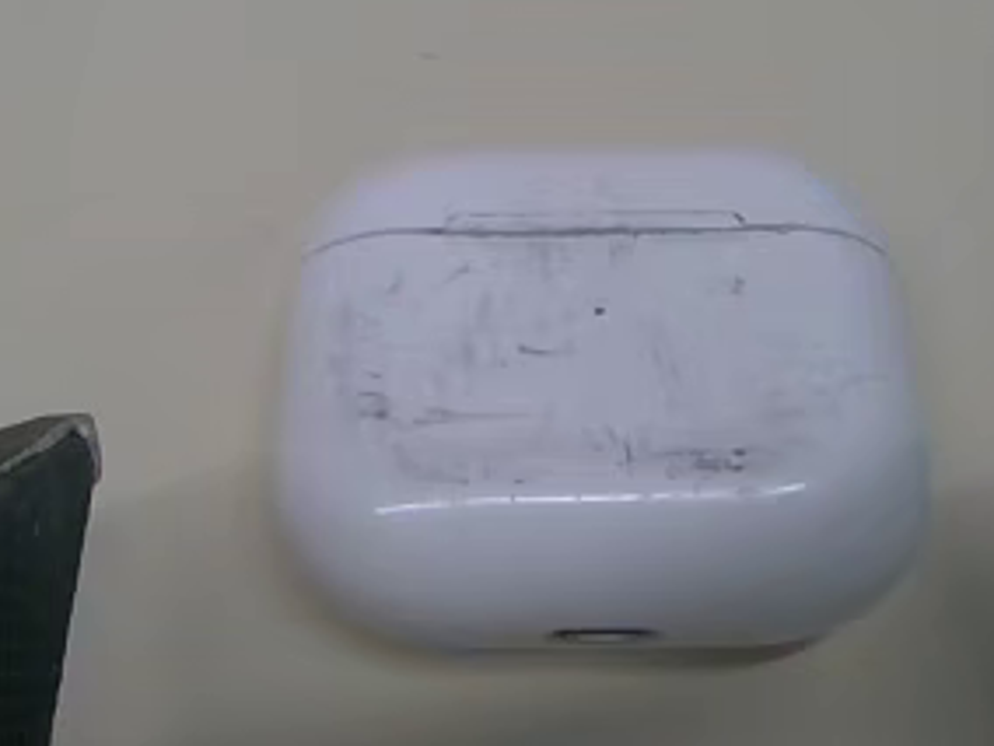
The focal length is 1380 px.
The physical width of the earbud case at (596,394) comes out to 2 inches.
